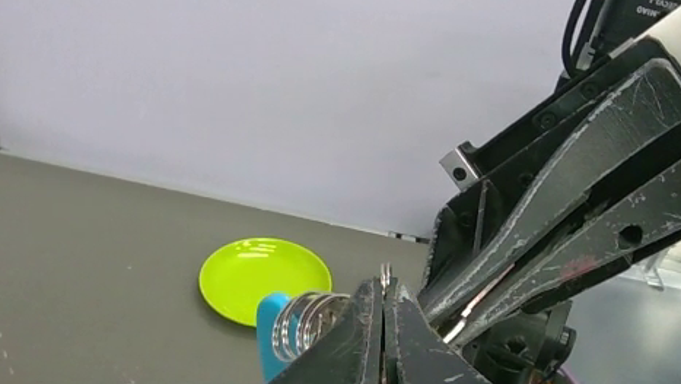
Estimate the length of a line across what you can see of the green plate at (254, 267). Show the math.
Physical size ≈ 14.5 cm
Edges: (205, 301), (311, 252)
Apparent size = √((311 - 205)² + (301 - 252)²) = 117 px
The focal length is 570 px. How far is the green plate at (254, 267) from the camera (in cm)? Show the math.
Depth = focal length · physical size / apparent size = 570 · 14.5 / 117 = 70.6 cm
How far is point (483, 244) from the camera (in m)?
0.198
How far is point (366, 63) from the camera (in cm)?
73.6
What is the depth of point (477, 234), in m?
0.203
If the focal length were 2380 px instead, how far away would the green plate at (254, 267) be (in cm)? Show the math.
Depth = focal length · physical size / apparent size = 2380 · 14.5 / 117 = 295.0 cm
